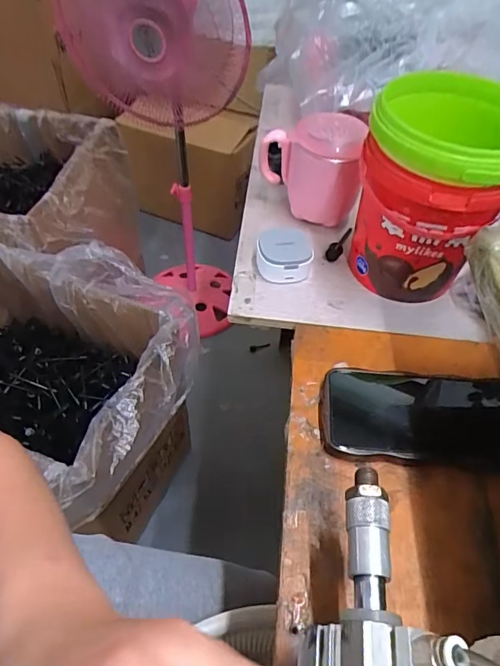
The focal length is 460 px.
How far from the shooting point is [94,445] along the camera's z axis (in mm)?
617

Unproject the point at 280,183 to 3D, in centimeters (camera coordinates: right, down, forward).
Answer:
(3.5, -16.7, 55.4)

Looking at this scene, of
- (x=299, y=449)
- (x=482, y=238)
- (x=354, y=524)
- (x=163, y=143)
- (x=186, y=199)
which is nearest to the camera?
(x=354, y=524)

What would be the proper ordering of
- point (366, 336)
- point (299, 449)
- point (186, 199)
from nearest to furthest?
point (299, 449)
point (366, 336)
point (186, 199)

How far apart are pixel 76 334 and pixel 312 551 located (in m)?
0.76

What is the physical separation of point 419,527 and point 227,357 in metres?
1.04

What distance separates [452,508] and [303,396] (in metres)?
0.14

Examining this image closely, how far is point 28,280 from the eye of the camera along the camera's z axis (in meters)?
0.86

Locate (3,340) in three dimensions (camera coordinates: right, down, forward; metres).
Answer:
(-0.526, 0.020, 0.988)

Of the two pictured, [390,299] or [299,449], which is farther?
[390,299]

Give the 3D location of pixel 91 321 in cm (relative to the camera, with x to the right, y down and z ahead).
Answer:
(-29.7, -1.7, 87.3)

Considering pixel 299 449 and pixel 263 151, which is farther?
pixel 263 151

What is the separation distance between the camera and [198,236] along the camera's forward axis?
170.5cm

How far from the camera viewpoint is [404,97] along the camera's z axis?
0.42m

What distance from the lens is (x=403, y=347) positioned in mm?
422

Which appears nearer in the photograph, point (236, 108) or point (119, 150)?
point (119, 150)

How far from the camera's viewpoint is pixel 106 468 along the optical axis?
60.4cm

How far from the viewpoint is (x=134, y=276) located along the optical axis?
0.82 meters

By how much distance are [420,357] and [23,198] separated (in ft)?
3.52

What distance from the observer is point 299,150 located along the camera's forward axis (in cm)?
48.3

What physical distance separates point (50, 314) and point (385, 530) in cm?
82.9

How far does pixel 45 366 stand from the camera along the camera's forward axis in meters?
0.88
